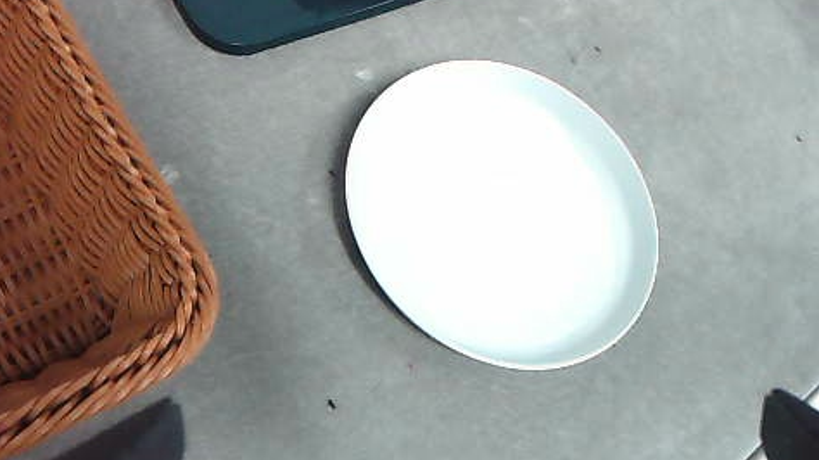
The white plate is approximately 18.8 cm in width.
